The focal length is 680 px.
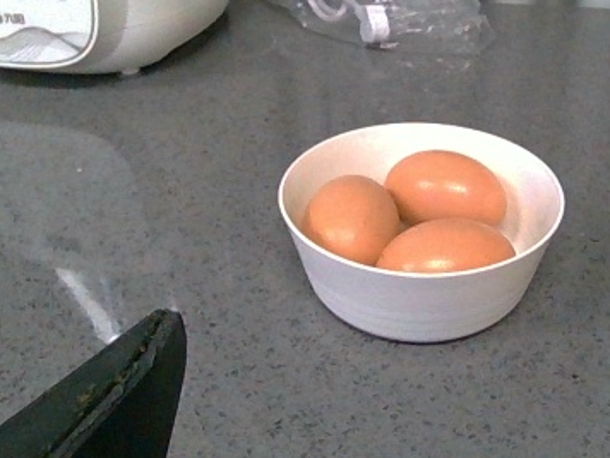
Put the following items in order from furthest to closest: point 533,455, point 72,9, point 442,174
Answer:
point 72,9 > point 442,174 > point 533,455

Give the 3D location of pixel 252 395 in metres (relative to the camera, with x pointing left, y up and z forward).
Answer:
(0.018, -0.060, 0.258)

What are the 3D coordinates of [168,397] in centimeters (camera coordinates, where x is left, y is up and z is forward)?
(1.9, -2.3, 10.1)

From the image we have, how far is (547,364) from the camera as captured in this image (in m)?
0.257

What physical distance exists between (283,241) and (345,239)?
0.069 m

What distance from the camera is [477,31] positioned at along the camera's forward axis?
541 millimetres

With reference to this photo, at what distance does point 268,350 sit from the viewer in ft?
0.906

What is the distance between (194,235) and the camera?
1.135 feet

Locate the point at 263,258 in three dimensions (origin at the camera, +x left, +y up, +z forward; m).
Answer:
(0.019, -0.013, 0.327)

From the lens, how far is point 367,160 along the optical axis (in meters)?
0.325

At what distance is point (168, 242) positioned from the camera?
34.3cm

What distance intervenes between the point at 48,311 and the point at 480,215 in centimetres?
18.9

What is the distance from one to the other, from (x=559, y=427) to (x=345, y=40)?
0.420m

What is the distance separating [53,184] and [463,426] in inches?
10.52

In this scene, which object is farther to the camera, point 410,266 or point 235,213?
point 235,213

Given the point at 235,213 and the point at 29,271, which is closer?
the point at 29,271

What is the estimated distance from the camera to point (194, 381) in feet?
0.872

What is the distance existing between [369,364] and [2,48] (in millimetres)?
363

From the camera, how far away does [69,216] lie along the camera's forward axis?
369mm

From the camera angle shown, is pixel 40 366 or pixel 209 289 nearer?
pixel 40 366

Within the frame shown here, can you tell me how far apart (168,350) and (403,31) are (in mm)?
487

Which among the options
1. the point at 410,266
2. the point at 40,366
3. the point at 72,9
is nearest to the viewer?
the point at 410,266

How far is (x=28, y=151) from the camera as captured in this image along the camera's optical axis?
0.433 meters
